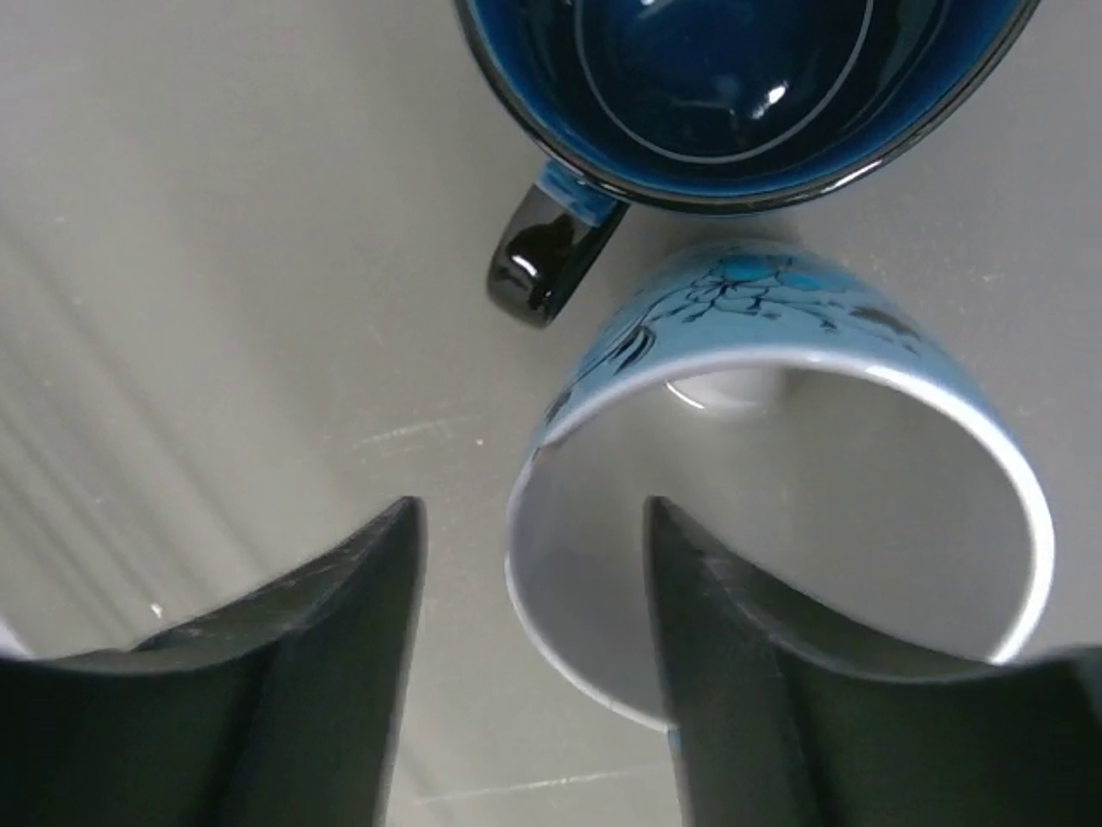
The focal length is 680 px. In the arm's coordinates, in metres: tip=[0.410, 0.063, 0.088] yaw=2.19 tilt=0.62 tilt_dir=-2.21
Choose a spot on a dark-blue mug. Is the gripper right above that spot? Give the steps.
Dark-blue mug: at (741, 69)
Going straight down, the gripper lands at: (584, 421)
Offset right in the image ≈ 0.040 m
Offset up in the image ≈ 0.099 m
Image right, in the arm's axes = (cos(yaw), sin(yaw)) = (cos(2.19), sin(2.19)) = (-0.580, 0.814)
Image up, in the arm's axes = (-sin(yaw), cos(yaw)) = (-0.814, -0.580)
Move = offset right · image right + offset up · image up = 0.040 · (-0.580, 0.814) + 0.099 · (-0.814, -0.580) = (-0.104, -0.025) m
Goal = tip + move = (0.410, 0.063) + (-0.104, -0.025) = (0.306, 0.038) m
Length of the move = √((-0.104)² + (-0.025)²) = 0.107 m
Lined up (within 0.02 m)? 0.107 ≥ 0.02, so no
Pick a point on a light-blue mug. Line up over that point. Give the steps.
Light-blue mug: at (724, 319)
Going straight down, the gripper lands at: (584, 421)
Offset right in the image ≈ 0.037 m
Offset up in the image ≈ 0.046 m
Image right, in the arm's axes = (cos(yaw), sin(yaw)) = (cos(2.19), sin(2.19)) = (-0.580, 0.814)
Image up, in the arm's axes = (-sin(yaw), cos(yaw)) = (-0.814, -0.580)
Move = offset right · image right + offset up · image up = 0.037 · (-0.580, 0.814) + 0.046 · (-0.814, -0.580) = (-0.059, 0.003) m
Goal = tip + move = (0.410, 0.063) + (-0.059, 0.003) = (0.351, 0.066) m
Length of the move = √((-0.059)² + 0.003²) = 0.059 m
Lined up before moving (within 0.02 m)? 0.059 ≥ 0.02, so no
